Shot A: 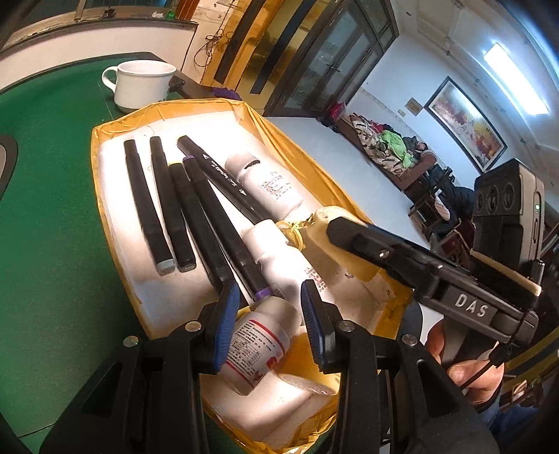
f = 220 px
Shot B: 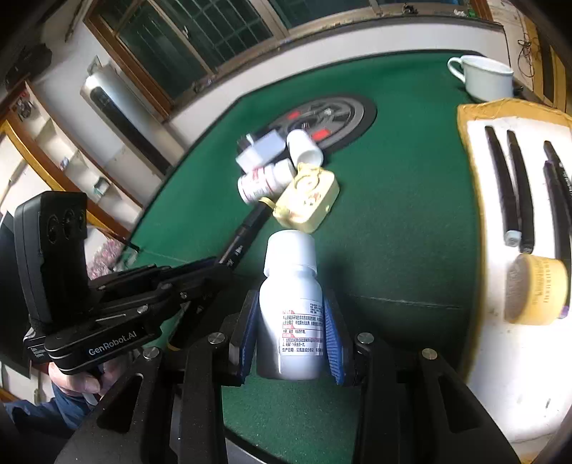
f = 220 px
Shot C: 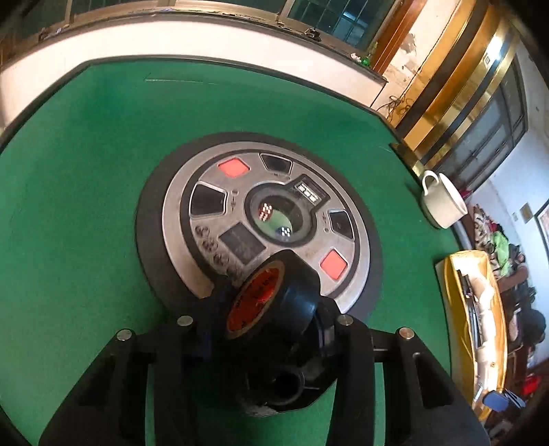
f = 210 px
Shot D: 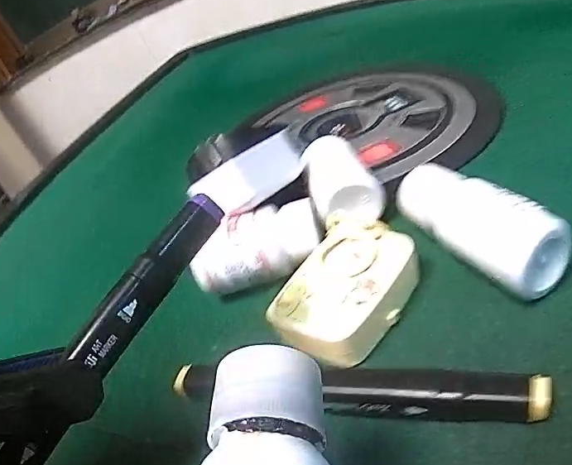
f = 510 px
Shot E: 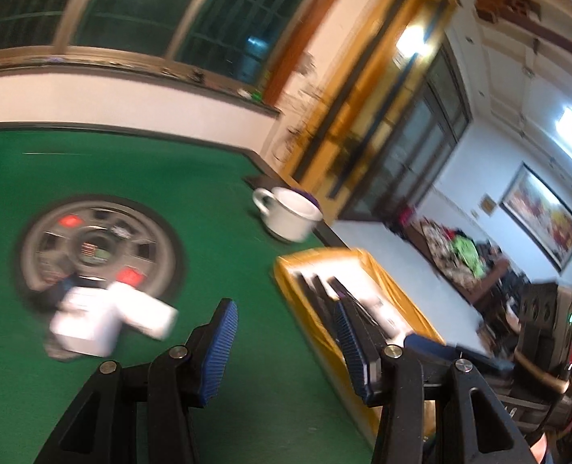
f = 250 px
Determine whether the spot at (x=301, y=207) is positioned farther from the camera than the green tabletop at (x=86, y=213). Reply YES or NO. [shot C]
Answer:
YES
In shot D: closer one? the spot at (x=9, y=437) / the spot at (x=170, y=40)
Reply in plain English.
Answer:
Between the spot at (x=9, y=437) and the spot at (x=170, y=40), the lens is nearest to the spot at (x=9, y=437).
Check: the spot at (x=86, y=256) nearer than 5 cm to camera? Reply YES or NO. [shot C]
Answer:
NO
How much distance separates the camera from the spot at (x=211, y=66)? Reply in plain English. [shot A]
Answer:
The spot at (x=211, y=66) sits 115.9 cm from the camera.
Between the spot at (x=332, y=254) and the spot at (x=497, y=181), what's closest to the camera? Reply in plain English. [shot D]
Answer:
Depth-wise, of the spot at (x=332, y=254) and the spot at (x=497, y=181), the nearer is the spot at (x=332, y=254).
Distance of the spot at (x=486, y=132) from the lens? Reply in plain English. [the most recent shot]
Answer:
The camera depth at the spot at (x=486, y=132) is 307.2 cm.
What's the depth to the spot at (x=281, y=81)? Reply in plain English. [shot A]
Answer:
The range from the camera to the spot at (x=281, y=81) is 194.7 cm.
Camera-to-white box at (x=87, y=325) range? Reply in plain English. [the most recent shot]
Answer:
Along the camera's viewing axis, the white box at (x=87, y=325) is 12.2 cm out.
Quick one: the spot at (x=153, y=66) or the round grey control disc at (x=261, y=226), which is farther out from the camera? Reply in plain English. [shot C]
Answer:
Between the spot at (x=153, y=66) and the round grey control disc at (x=261, y=226), the one that lies farther from the camera is the spot at (x=153, y=66).
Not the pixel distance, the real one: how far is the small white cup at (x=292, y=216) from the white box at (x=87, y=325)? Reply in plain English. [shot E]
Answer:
The vector from the small white cup at (x=292, y=216) to the white box at (x=87, y=325) has a length of 31.4 cm.
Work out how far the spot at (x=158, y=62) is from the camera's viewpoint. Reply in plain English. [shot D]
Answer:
The z-distance from the camera to the spot at (x=158, y=62) is 156.0 cm.
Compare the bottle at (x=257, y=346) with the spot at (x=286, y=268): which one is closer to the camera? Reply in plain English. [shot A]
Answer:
Between the spot at (x=286, y=268) and the bottle at (x=257, y=346), the nearer to the camera turns out to be the bottle at (x=257, y=346).
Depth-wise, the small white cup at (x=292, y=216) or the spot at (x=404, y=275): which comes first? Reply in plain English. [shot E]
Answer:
Comparing the small white cup at (x=292, y=216) with the spot at (x=404, y=275), the nearer to the camera is the small white cup at (x=292, y=216).
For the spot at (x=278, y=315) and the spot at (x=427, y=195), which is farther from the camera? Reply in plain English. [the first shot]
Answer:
Comparing how far the spot at (x=278, y=315) and the spot at (x=427, y=195) are from the camera, the farther is the spot at (x=427, y=195).
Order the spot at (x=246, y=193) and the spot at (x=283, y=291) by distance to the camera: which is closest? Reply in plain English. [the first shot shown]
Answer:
Depth-wise, of the spot at (x=246, y=193) and the spot at (x=283, y=291), the nearer is the spot at (x=283, y=291).
